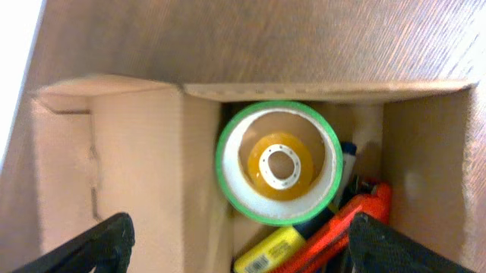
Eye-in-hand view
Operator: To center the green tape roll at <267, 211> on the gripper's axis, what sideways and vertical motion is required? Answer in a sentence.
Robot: It's 0.8 in right and 2.5 in down.
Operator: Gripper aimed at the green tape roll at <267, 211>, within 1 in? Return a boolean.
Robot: false
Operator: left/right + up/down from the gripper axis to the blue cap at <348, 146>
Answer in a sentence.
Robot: Move 3.4 in right and 1.0 in down.
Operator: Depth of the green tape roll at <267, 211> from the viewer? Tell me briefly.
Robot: 7.5 in, roughly.
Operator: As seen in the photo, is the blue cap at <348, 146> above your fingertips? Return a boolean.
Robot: True.
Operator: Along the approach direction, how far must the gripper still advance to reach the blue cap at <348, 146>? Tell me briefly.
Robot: About 4.3 in.
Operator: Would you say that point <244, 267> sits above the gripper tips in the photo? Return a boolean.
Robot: False.
